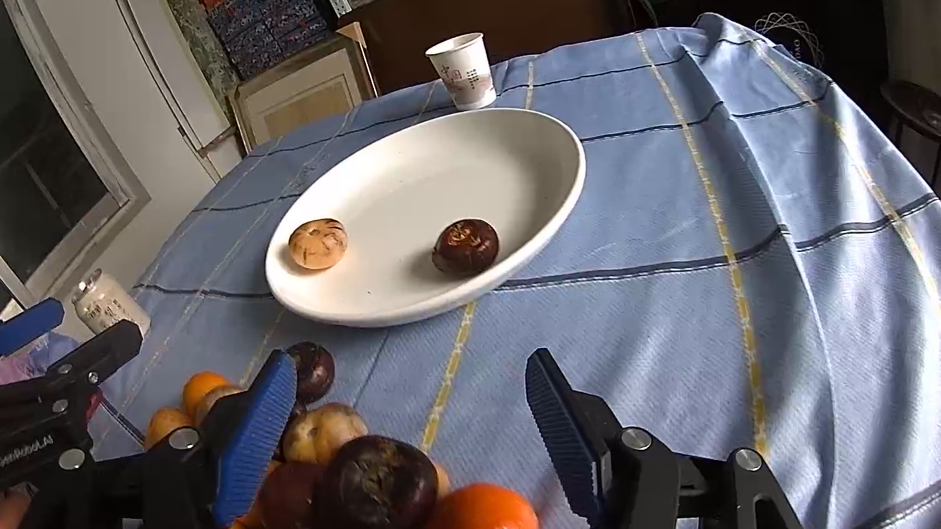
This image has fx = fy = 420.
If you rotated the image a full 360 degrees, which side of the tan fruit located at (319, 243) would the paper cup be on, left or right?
Right
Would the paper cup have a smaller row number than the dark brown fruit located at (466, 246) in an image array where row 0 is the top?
Yes
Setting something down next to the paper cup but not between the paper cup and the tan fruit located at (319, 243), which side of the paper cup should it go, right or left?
Right
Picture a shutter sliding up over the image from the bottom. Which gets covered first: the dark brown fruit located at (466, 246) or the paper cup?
The dark brown fruit
